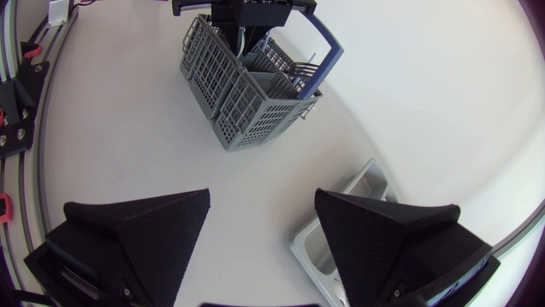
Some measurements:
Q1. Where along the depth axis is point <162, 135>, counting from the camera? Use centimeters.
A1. 24.5 cm

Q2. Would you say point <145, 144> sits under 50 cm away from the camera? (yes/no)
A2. yes

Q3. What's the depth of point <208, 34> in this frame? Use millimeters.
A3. 247 mm

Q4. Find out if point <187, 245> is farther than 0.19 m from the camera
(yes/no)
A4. no

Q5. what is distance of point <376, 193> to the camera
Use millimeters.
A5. 421 mm

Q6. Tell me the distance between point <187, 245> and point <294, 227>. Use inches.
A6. 9.0 in

